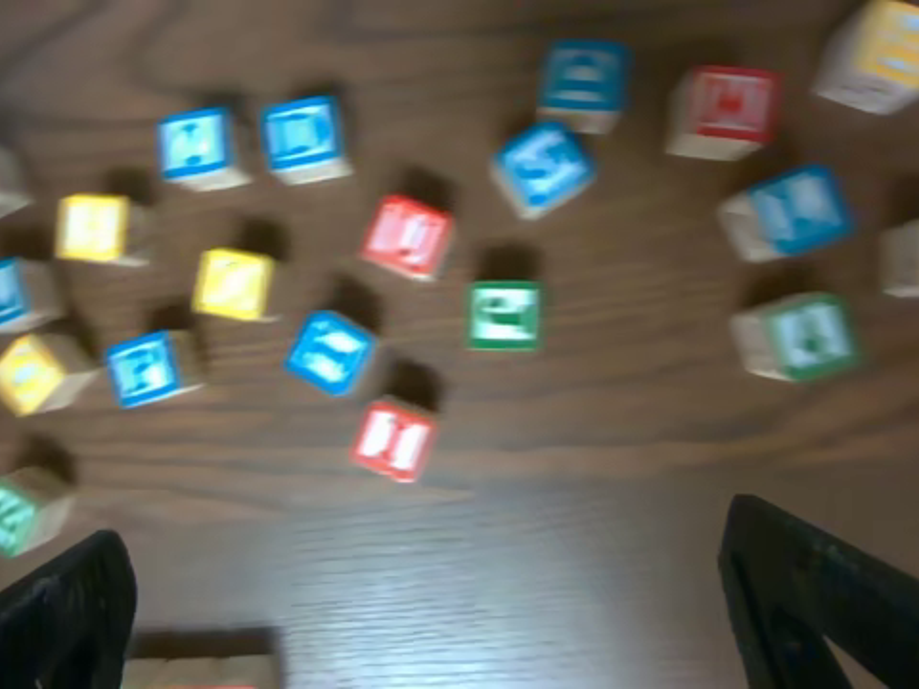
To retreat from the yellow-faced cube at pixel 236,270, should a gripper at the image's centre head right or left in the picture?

right

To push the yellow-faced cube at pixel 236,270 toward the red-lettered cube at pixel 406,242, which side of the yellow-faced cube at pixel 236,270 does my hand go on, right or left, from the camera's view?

left

